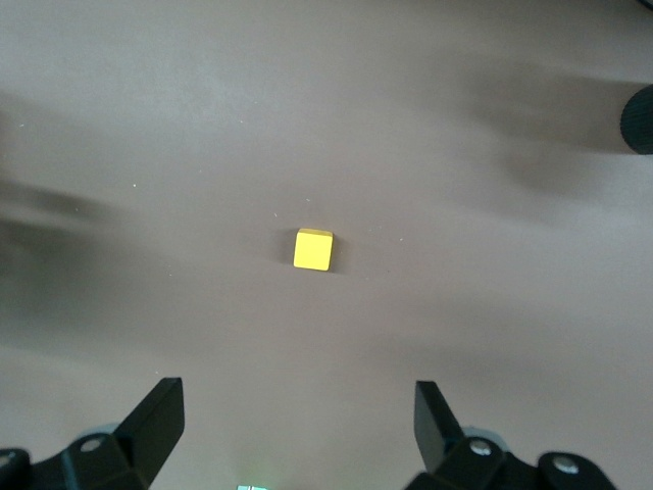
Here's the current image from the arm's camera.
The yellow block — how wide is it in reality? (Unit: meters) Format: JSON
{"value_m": 0.049}
